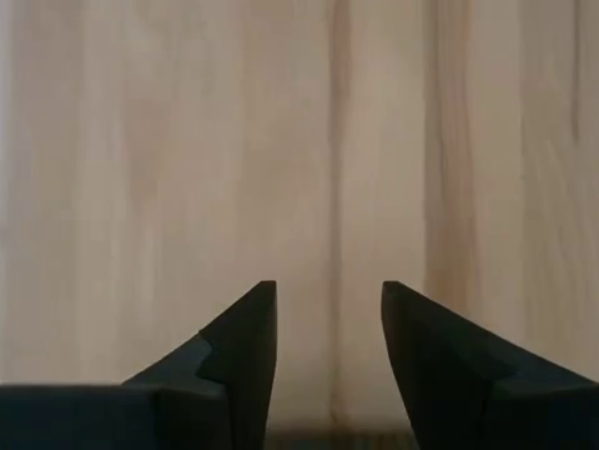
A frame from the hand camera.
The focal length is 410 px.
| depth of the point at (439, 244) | 20 centimeters |
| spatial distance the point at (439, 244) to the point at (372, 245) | 3 centimeters |
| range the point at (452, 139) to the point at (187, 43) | 15 centimeters |
